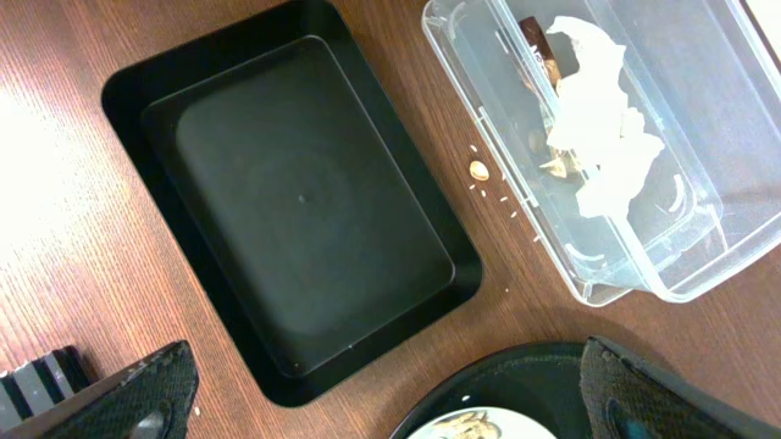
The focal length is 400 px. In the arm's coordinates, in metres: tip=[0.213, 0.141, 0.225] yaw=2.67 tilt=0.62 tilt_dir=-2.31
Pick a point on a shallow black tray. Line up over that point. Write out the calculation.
Shallow black tray: pixel (313, 223)
Where the gripper would land: (337, 299)
Offset right in the image ≈ -0.022 m
Offset up in the image ≈ 0.062 m
Image right, in the arm's axes = (cos(yaw), sin(yaw)) = (cos(2.67), sin(2.67)) = (-0.891, 0.454)
Image up, in the arm's axes = (-sin(yaw), cos(yaw)) = (-0.454, -0.891)
Move = offset right × image right + offset up × image up = -0.022 × (-0.891, 0.454) + 0.062 × (-0.454, -0.891) = (-0.009, -0.065) m
Target = tip + move = (0.213, 0.141) + (-0.009, -0.065) = (0.204, 0.076) m
Length of the move = √((-0.009)² + (-0.065)²) = 0.066 m
Lined up before moving (within 0.02 m)? 0.066 ≥ 0.02, so no
